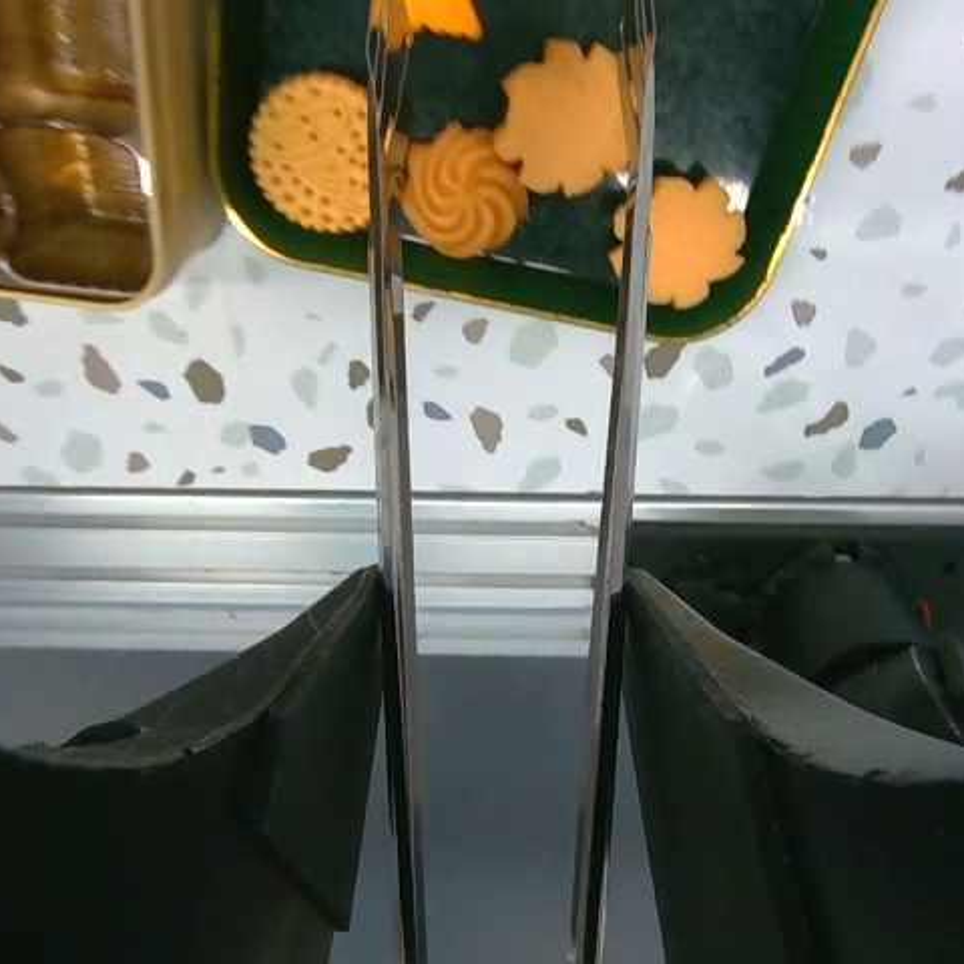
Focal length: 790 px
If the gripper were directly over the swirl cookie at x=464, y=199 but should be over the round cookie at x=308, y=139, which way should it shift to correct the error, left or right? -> Left.
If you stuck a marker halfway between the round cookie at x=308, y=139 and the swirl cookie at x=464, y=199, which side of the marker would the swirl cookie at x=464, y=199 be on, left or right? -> Right.
